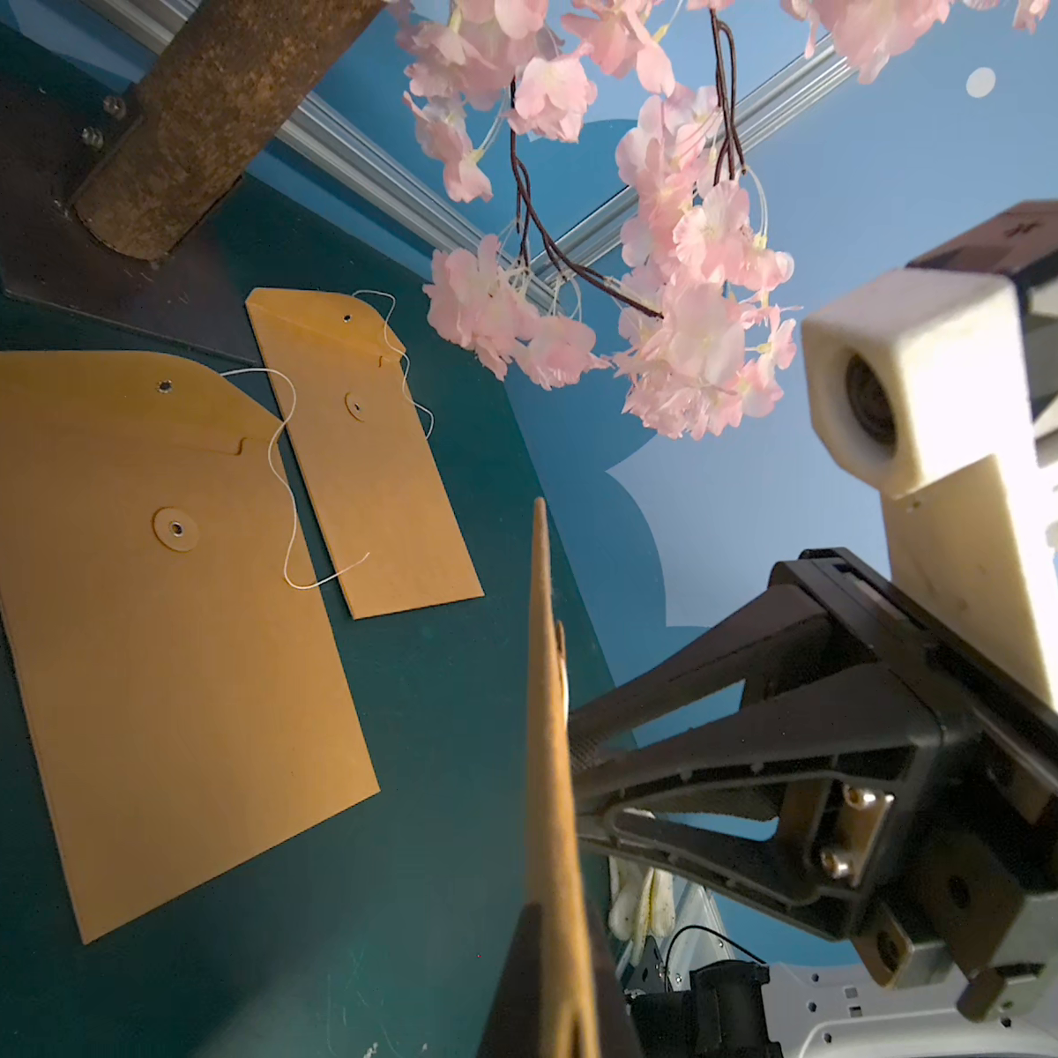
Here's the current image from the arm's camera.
A ruler laid along the large envelope located at (198, 743) would read about 24.5 centimeters.
Seen from the camera, the large envelope located at (198, 743) lies at a depth of 29.3 centimeters.
From where the picture was taken, the dark base plate located at (175, 299) is about 36.9 centimeters away.
